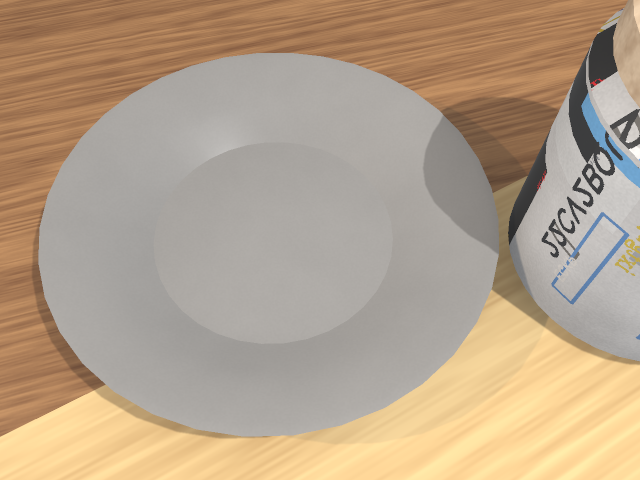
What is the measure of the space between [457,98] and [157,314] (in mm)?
150

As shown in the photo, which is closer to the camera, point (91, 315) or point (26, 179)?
point (91, 315)

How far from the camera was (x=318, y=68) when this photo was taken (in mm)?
239

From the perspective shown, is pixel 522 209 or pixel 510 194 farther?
pixel 510 194

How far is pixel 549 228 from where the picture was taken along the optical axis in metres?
0.180

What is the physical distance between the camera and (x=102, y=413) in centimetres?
18.5

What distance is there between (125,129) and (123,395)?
10.0 centimetres

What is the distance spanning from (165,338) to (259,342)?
2.9 centimetres

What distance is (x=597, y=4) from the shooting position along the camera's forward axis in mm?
291

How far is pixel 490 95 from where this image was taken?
25.9cm

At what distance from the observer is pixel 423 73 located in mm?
265

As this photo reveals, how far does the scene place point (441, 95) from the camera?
25.8cm

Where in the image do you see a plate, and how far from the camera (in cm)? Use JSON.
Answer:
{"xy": [268, 244], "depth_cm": 21.3}

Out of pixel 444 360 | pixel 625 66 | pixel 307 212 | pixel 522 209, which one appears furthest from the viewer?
pixel 307 212

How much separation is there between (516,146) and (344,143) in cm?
6.9

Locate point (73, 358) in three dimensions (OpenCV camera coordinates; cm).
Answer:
(-7.7, 3.7, 19.5)

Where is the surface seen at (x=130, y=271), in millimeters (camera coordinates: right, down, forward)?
(-62, 10, 201)

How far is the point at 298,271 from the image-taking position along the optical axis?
0.680 feet
